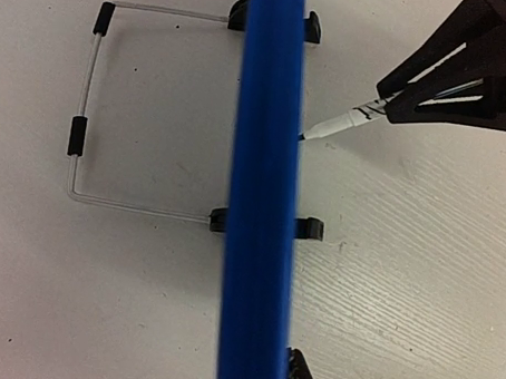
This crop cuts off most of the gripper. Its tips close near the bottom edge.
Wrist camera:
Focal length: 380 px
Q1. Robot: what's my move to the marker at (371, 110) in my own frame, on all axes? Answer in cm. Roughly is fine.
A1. 5 right / 3 up / 14 forward

